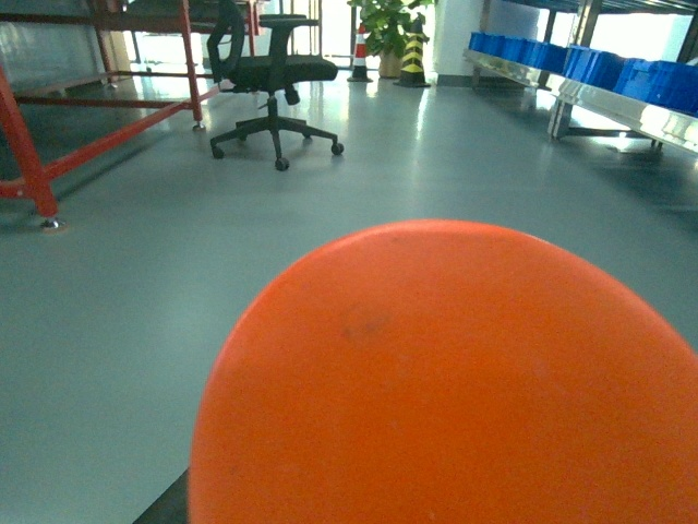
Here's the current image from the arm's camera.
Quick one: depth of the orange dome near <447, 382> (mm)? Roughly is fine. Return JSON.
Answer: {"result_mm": 73}
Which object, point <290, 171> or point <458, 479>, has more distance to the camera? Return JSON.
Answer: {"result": "point <290, 171>"}
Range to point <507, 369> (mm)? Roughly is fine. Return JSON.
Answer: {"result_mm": 74}
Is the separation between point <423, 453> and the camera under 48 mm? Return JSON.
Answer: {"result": false}
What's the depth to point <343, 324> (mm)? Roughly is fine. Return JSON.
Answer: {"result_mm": 79}
